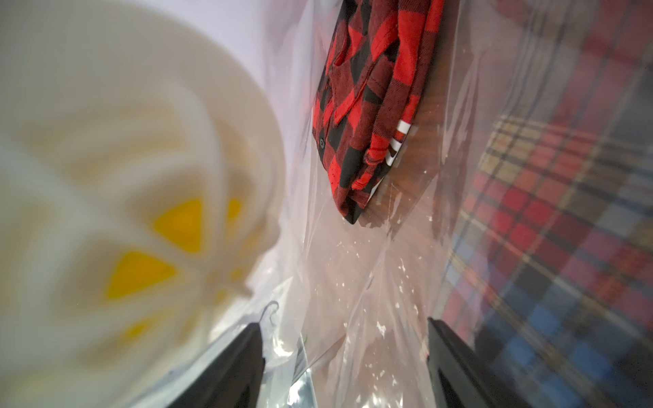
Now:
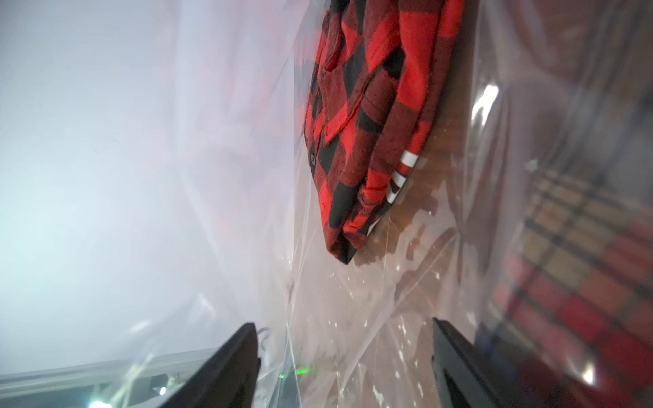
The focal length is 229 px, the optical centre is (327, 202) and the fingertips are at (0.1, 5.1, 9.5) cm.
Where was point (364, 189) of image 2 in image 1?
[369, 150]
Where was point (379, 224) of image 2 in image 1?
[380, 187]
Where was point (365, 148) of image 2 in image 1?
[370, 117]
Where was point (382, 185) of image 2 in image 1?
[383, 147]
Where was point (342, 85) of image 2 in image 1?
[350, 75]
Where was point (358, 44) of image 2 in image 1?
[363, 42]
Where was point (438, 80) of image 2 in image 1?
[424, 62]
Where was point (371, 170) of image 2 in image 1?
[375, 134]
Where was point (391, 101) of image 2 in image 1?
[389, 78]
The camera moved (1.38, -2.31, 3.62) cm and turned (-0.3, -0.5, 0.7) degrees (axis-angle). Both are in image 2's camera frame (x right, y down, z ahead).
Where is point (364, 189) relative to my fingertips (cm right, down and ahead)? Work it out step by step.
In image 1: (369, 150)
Lens distortion: small, but non-square pixels can throw off triangulation
Depth by eye: about 14.9 cm
Right of the camera = (x - centre x) * depth / focal length = (364 - 327) * 14.9 / 229 = 2.4 cm
Down from the camera = (y - centre y) * depth / focal length = (189 - 202) * 14.9 / 229 = -0.8 cm
Offset = (right, down, depth) - fingertips = (2.4, -0.8, 14.9) - (0.1, 5.1, 9.5) = (2.3, -5.9, 5.4) cm
Is that point where the fingertips would close? no
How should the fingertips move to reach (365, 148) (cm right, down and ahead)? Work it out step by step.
In image 1: (370, 117)
Lens distortion: small, but non-square pixels can throw off triangulation
Depth by eye: about 14.1 cm
Right of the camera: about 2.3 cm
Down from the camera: about -3.1 cm
Offset = (right, down, depth) - fingertips = (2.3, -3.1, 14.1) - (0.1, 5.1, 9.5) = (2.2, -8.2, 4.6) cm
Is that point where the fingertips would close? no
